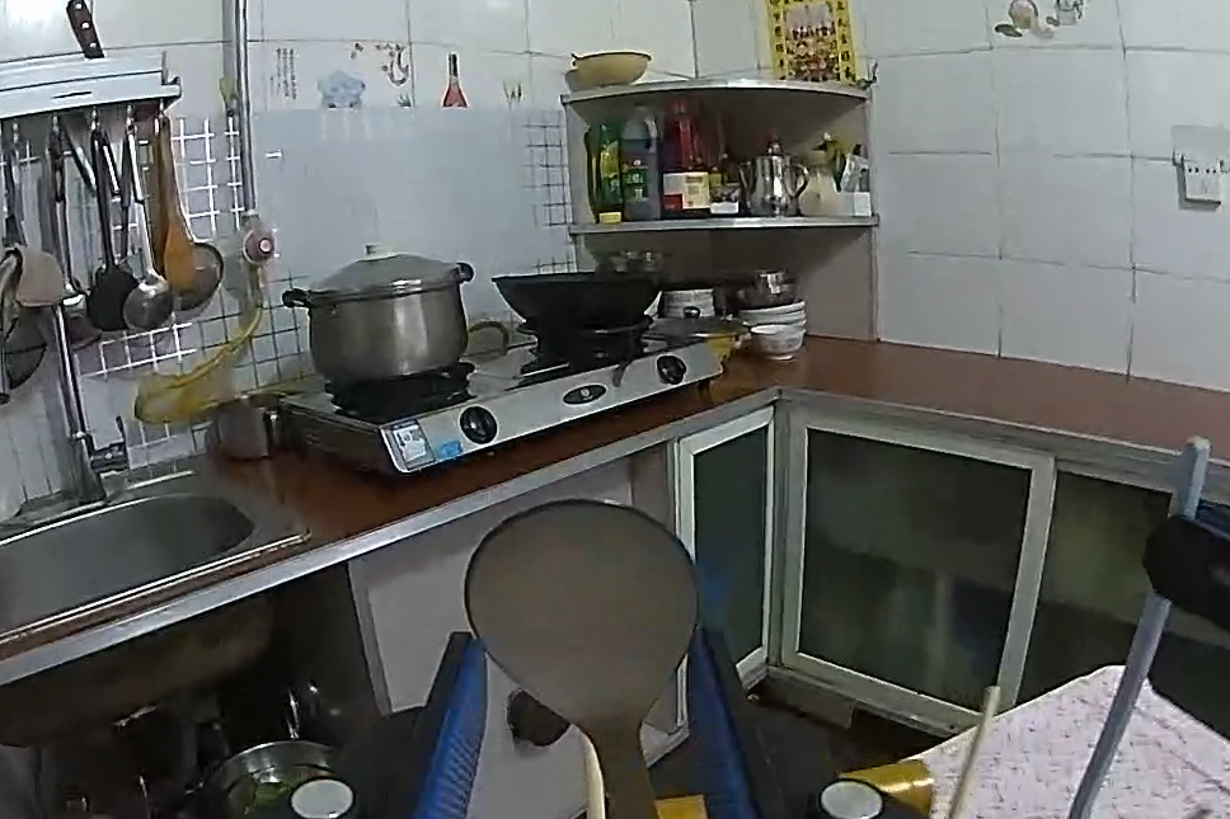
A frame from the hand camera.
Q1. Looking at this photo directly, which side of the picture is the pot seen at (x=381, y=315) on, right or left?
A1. Left.

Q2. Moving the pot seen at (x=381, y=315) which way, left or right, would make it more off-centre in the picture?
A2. Left.

